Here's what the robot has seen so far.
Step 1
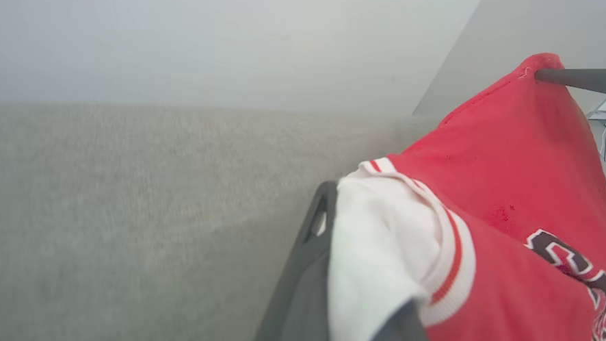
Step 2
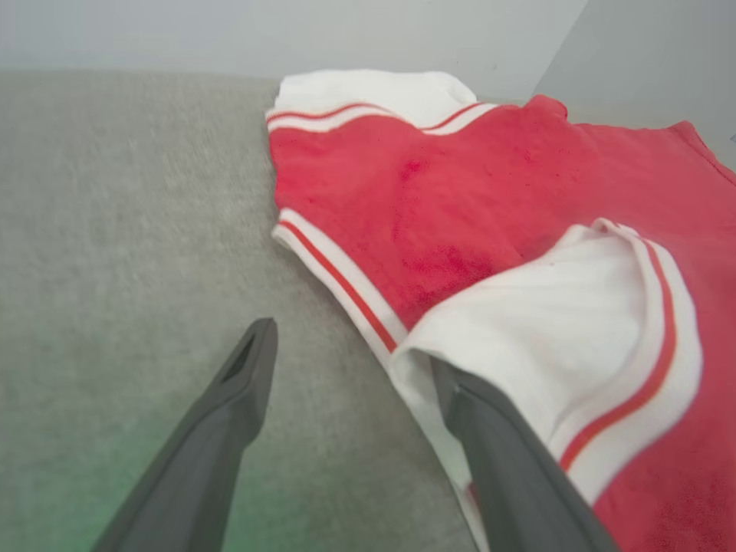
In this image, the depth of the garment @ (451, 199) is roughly 16.8 cm.
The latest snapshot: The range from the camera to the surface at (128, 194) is 14.3 cm.
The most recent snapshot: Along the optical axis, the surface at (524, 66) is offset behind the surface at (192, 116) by 35.8 cm.
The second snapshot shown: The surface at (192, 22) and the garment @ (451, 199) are 34.2 cm apart.
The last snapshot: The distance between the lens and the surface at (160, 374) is 10.7 cm.
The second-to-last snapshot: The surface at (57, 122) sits 23.1 cm from the camera.
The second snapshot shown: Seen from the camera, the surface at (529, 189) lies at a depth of 19.8 cm.
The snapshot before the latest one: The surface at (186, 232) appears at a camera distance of 19.6 cm.
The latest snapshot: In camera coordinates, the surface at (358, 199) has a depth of 15.2 cm.
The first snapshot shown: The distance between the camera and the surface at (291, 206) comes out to 22.5 cm.
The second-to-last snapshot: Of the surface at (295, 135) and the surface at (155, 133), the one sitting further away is the surface at (295, 135).
